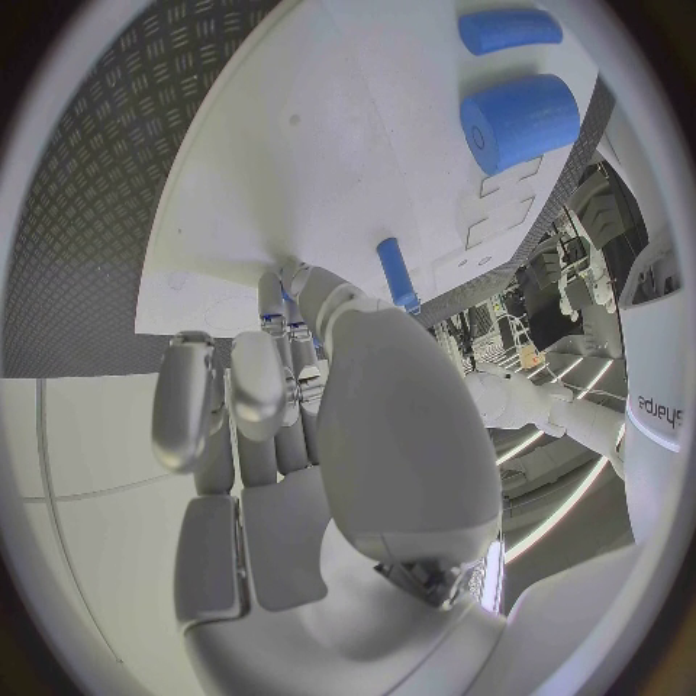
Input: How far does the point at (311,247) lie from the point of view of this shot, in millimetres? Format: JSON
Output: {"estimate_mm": 135}
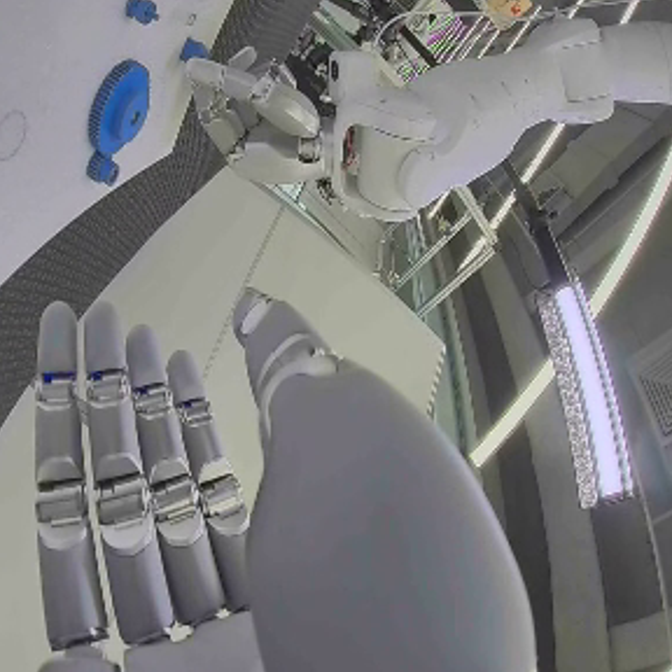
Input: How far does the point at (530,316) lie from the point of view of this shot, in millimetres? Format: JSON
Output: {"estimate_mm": 2167}
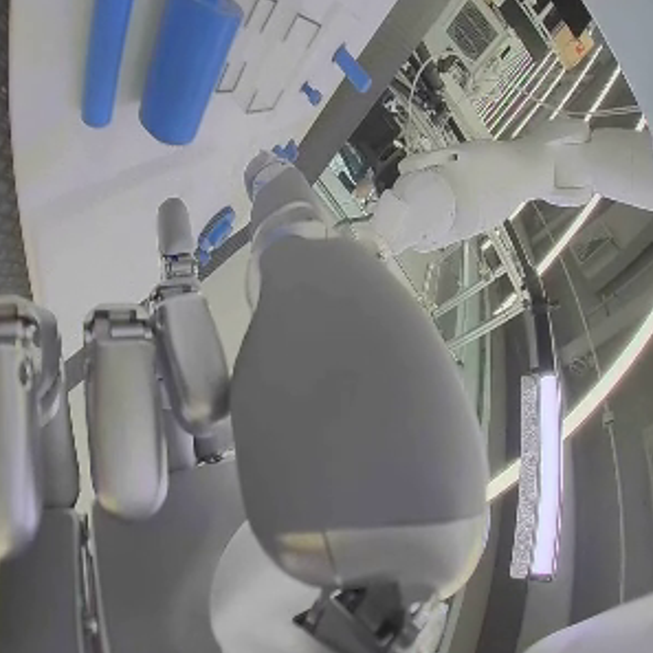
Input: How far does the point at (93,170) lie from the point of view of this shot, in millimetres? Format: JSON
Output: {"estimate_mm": 118}
